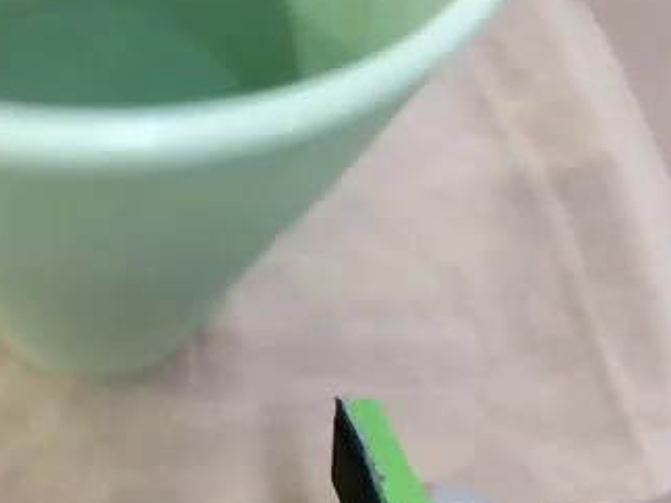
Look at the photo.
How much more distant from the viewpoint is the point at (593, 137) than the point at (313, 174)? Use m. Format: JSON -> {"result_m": 0.176}
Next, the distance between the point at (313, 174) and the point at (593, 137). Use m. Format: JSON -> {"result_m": 0.202}
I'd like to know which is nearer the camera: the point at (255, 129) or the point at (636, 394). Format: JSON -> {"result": "point at (255, 129)"}
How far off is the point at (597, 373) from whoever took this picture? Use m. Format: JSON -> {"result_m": 0.224}
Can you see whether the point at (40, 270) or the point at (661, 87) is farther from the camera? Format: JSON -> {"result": "point at (661, 87)"}
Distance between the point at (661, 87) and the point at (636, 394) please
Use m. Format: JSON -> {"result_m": 0.152}
